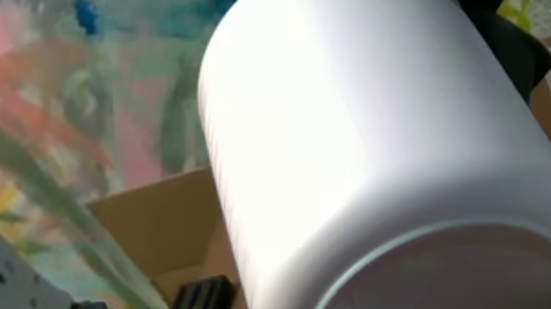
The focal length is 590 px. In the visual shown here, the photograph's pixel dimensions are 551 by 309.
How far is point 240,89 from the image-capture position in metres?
0.117

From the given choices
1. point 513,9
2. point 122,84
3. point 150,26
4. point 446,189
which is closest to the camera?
point 446,189

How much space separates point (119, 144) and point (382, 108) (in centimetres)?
101.8

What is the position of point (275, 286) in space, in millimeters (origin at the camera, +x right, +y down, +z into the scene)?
(0, 20, 89)

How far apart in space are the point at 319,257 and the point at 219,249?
657 millimetres

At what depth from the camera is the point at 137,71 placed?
0.974 m

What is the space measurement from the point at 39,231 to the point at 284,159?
1259 millimetres

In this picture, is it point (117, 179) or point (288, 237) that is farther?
point (117, 179)

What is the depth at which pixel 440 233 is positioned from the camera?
0.082 m

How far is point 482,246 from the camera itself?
0.277 ft

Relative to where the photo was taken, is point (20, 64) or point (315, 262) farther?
point (20, 64)

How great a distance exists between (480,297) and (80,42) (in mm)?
963

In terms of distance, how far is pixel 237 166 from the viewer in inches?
4.29

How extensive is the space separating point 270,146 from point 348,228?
0.024 m

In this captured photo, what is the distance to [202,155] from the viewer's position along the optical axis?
3.412ft

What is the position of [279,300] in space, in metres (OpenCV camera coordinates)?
(0.001, 0.022, 0.089)

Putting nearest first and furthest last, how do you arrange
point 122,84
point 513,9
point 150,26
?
point 513,9, point 150,26, point 122,84

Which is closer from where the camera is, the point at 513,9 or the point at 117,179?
the point at 513,9

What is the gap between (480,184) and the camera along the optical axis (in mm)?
83

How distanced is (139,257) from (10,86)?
40.8 centimetres

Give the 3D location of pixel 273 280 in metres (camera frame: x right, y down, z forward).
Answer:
(0.000, 0.019, 0.090)

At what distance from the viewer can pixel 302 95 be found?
10.3 centimetres

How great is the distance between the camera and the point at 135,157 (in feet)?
3.537
